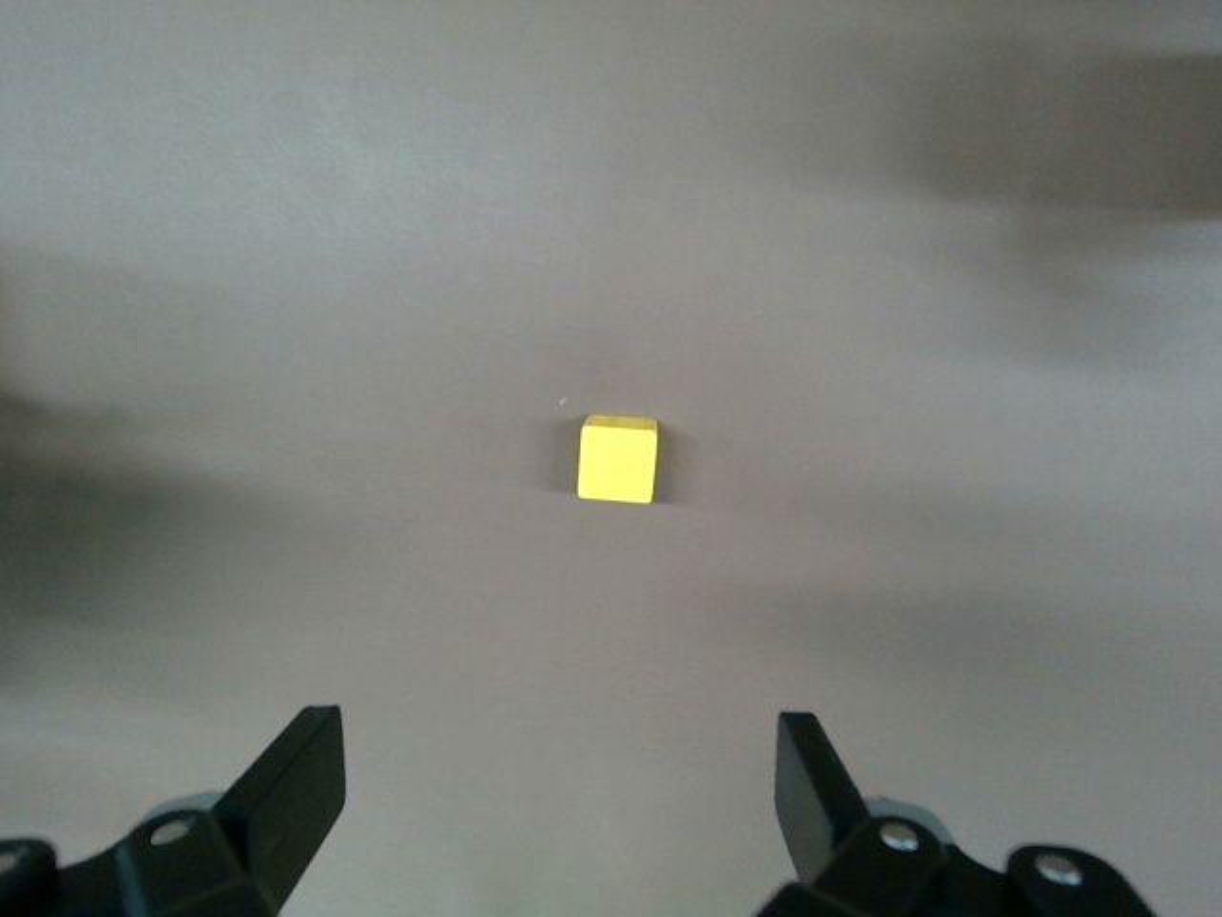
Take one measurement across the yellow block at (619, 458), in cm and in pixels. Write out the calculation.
Physical size ≈ 4.8 cm
Edge pixels: (581, 455), (655, 462)
Size in the image = √((655 - 581)² + (462 - 455)²) = 74 px
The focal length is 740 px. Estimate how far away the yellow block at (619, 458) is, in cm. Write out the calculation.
Depth = focal length · physical size / size in the image = 740 · 4.8 / 74 = 48.0 cm
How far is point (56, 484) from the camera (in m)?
0.57
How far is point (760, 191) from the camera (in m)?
0.49
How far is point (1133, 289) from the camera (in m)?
0.48
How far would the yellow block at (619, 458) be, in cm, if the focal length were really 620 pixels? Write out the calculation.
Depth = focal length · physical size / size in the image = 620 · 4.8 / 74 = 40.2 cm
